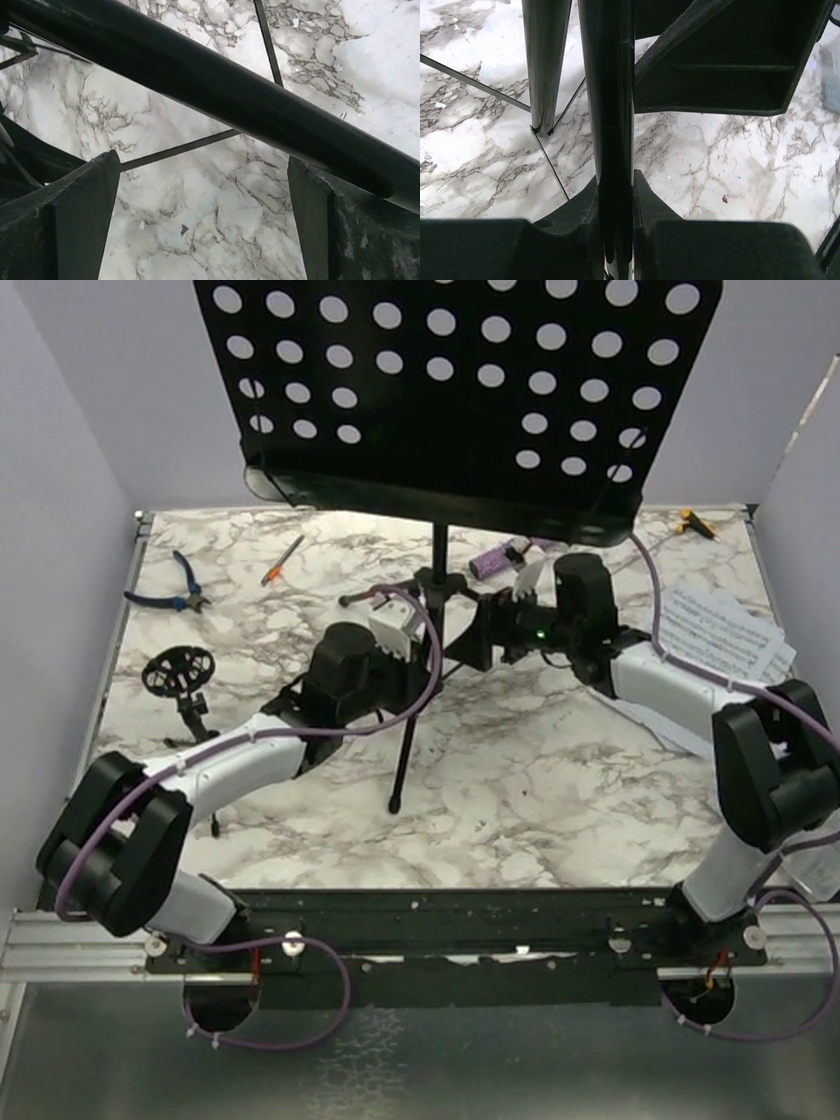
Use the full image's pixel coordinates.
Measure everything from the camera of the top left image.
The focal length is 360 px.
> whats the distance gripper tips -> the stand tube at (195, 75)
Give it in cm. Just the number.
5.6
